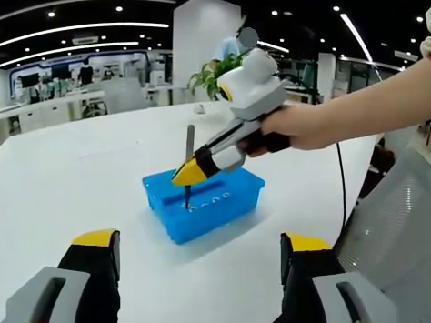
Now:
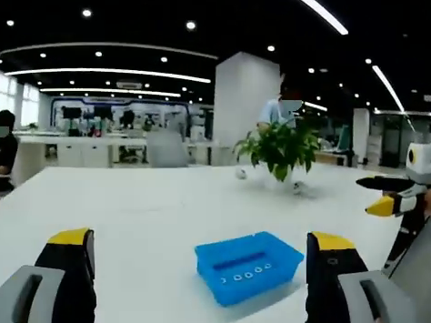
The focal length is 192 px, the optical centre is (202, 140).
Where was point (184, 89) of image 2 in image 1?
[141, 36]
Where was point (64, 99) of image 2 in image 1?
[21, 69]
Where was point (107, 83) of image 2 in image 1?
[63, 42]
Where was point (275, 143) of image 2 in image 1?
hidden
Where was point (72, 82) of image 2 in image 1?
[27, 49]
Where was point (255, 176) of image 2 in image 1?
[213, 111]
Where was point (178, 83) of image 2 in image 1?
[135, 31]
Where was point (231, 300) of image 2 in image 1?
[187, 236]
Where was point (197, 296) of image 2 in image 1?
[151, 234]
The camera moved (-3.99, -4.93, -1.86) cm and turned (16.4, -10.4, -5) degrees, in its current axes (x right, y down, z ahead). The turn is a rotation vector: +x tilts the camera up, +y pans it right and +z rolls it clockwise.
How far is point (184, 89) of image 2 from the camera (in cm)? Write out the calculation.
Same point in image 1: (141, 36)
Lens distortion: too large to triangulate
Depth by eye ≈ 527.0 cm
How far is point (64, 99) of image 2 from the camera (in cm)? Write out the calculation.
Same point in image 1: (21, 69)
Lens distortion: too large to triangulate
Depth by eye ≈ 494.8 cm
